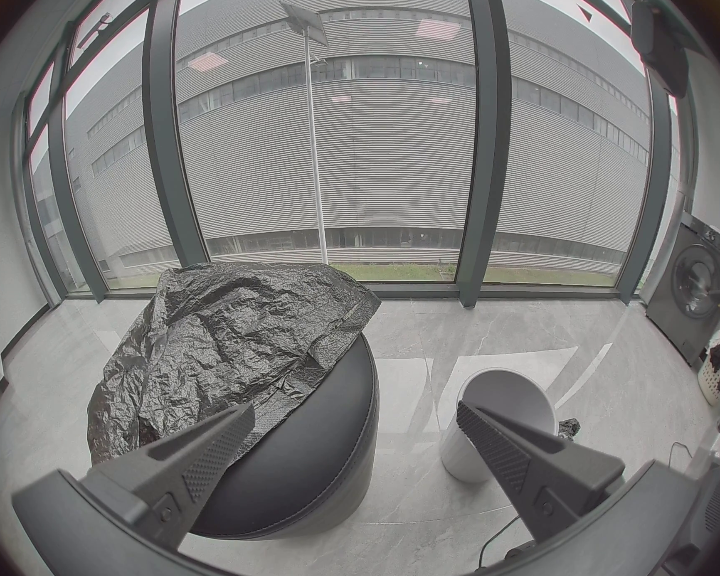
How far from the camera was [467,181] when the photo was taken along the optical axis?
842 mm

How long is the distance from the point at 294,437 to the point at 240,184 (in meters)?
1.054

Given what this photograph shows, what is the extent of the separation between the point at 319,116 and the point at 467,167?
65.3 cm

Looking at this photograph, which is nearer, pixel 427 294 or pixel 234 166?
pixel 234 166

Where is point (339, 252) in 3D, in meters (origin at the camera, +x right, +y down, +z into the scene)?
(-0.102, -0.172, 1.042)

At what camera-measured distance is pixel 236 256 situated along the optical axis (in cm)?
105.0

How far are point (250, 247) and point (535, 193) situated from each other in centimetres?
143.2

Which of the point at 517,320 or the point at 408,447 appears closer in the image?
the point at 408,447

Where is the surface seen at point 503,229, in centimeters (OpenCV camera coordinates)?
(69.0, -28.8, 91.1)

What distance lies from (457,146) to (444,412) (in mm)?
1011

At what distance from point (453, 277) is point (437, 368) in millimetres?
544

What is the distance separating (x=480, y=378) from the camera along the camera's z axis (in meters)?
0.418

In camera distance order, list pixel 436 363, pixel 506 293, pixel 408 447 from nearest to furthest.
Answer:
pixel 408 447, pixel 436 363, pixel 506 293

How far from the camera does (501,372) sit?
0.416 meters

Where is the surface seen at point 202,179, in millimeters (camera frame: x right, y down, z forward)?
(-758, -536, 831)

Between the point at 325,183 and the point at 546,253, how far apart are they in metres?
1.202

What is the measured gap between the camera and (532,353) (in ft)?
2.529

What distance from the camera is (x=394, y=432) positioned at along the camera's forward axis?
54.1 centimetres

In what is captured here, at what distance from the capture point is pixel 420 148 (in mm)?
785

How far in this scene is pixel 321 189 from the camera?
885 millimetres

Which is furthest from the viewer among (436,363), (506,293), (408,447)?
(506,293)

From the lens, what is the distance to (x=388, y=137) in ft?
2.512
